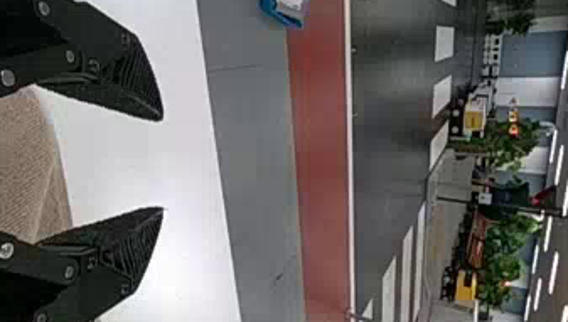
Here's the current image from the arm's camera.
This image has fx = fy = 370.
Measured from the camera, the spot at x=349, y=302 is 337 centimetres away.
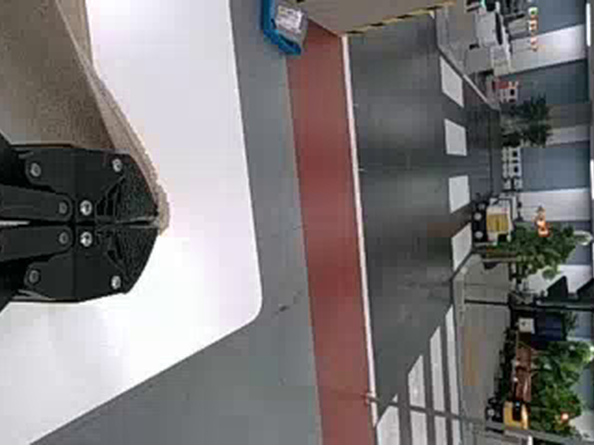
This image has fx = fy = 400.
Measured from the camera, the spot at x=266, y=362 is 207 centimetres away.
